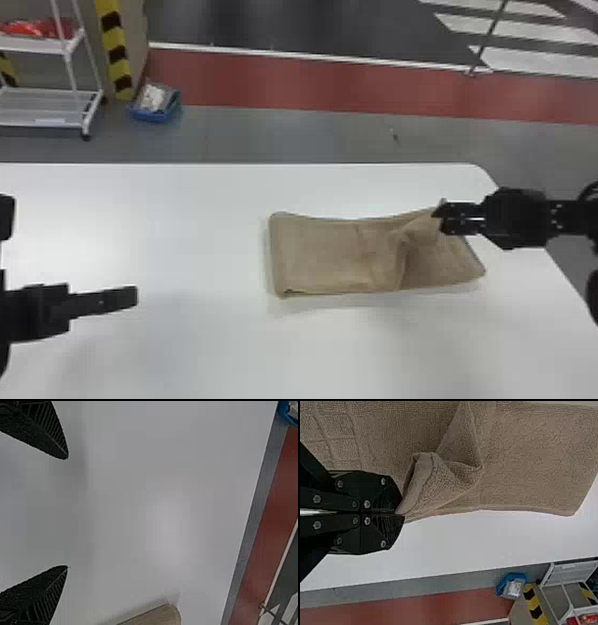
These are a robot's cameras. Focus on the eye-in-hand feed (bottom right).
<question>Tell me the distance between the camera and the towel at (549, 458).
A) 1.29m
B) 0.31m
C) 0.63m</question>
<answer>B)</answer>
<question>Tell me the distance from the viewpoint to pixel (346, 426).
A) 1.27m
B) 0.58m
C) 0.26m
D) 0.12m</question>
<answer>C)</answer>
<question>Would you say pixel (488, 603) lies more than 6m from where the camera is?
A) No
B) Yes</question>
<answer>A)</answer>
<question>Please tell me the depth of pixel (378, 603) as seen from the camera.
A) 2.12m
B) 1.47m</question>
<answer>A)</answer>
